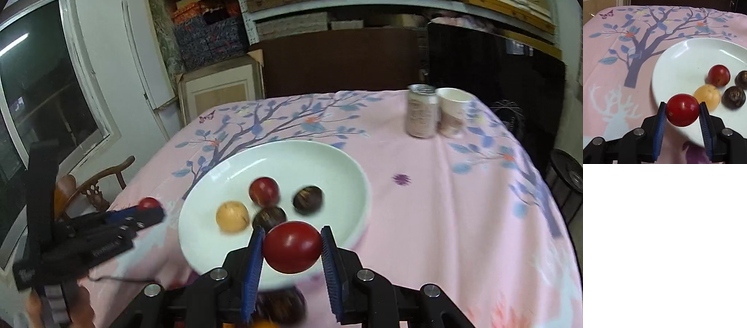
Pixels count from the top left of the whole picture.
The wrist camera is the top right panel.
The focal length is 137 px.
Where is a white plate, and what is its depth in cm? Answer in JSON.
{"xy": [684, 60], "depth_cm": 28.5}
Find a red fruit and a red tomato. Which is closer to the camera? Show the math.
Red fruit: pixel (719, 75), depth: about 23.1 cm
Red tomato: pixel (682, 109), depth: about 10.6 cm
Comparison: 10.6 < 23.1
Closer: red tomato
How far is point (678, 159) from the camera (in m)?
0.164
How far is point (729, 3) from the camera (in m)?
1.020
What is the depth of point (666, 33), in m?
0.370
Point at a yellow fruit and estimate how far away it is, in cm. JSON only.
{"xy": [707, 96], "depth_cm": 20.1}
